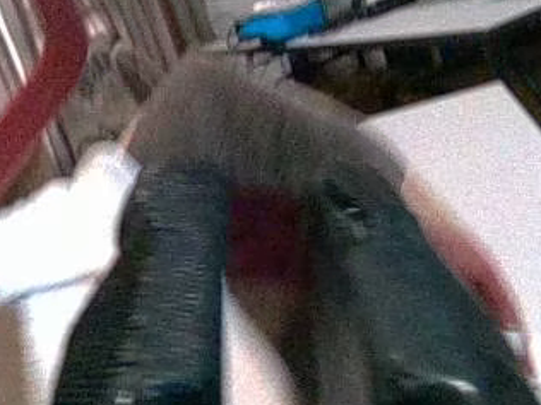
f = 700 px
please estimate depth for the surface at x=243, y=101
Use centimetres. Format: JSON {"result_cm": 10.0}
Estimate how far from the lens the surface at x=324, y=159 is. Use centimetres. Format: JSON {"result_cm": 9.9}
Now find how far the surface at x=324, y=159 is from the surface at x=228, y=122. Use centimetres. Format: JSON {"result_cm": 1.5}
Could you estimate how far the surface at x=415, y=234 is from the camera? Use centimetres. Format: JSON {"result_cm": 7.8}
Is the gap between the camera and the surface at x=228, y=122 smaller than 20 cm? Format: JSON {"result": true}
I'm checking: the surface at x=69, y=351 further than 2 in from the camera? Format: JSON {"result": true}
